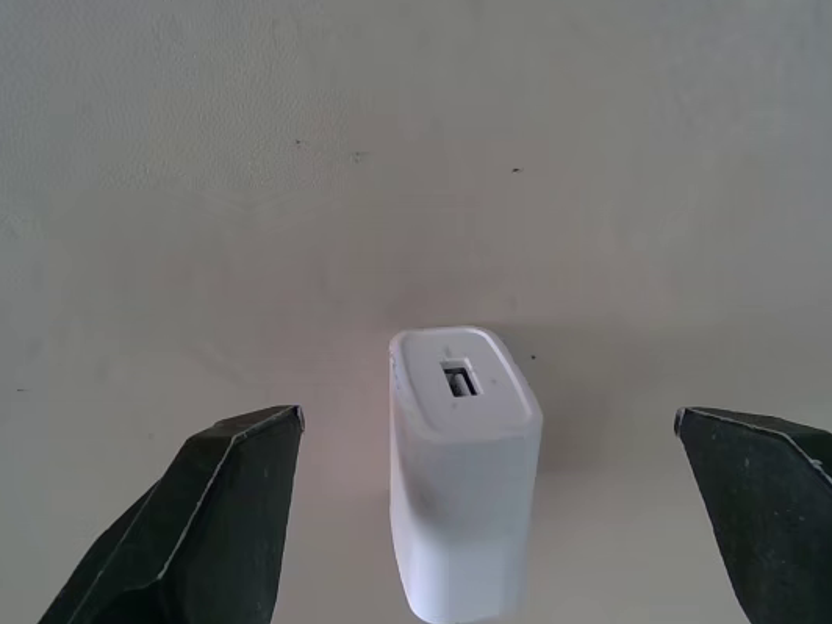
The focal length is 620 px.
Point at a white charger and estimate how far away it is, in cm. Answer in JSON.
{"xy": [465, 410], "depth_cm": 10.0}
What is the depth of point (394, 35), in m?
0.106
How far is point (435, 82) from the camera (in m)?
0.111
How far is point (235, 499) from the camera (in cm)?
7.4
